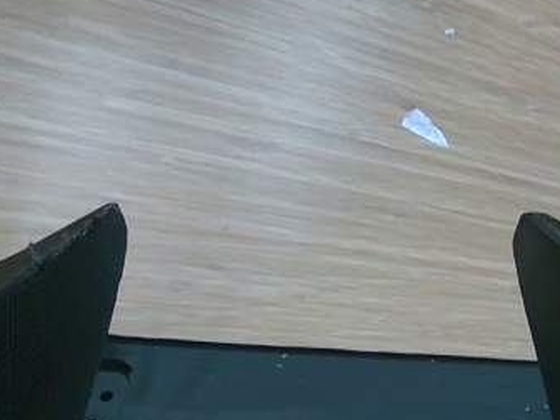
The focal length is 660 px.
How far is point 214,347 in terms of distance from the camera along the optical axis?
0.368 meters

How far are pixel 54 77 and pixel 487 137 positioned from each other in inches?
9.10

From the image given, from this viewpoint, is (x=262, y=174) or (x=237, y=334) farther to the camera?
(x=237, y=334)

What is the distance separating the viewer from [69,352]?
12.0cm

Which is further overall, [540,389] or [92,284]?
[540,389]

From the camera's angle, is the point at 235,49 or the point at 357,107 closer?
the point at 235,49

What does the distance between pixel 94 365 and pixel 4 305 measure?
4.1 centimetres

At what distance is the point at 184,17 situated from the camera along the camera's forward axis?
0.925 feet

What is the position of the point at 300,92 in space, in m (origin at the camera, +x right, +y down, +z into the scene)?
(0.010, -0.057, 0.316)

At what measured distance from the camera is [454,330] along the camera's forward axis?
1.401 ft

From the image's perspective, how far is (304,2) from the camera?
29.5 centimetres

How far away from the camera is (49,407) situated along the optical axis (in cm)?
11.4

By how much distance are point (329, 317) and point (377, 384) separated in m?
0.067

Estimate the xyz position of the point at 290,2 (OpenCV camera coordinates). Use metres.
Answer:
(0.005, -0.095, 0.293)

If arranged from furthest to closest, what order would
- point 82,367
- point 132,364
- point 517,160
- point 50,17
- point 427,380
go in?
point 427,380, point 517,160, point 132,364, point 50,17, point 82,367

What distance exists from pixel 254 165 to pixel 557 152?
0.194m

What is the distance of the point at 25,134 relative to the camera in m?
0.284

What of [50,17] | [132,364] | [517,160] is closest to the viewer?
[50,17]

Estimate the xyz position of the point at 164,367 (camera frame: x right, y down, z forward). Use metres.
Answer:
(-0.060, 0.082, 0.360)

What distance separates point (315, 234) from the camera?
35.7 cm

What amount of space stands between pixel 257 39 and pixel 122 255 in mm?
171

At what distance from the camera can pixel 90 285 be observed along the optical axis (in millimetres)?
130

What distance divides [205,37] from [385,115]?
0.342 feet
